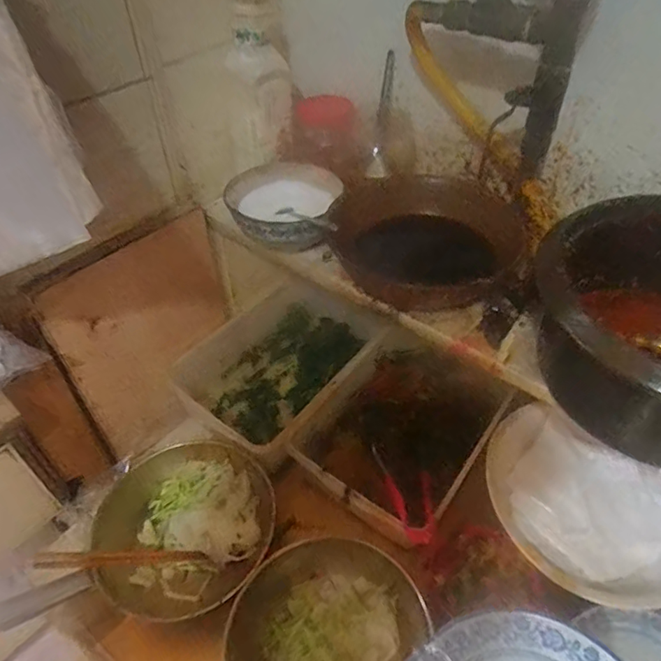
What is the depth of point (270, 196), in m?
0.600
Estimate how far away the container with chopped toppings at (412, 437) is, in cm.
74.1
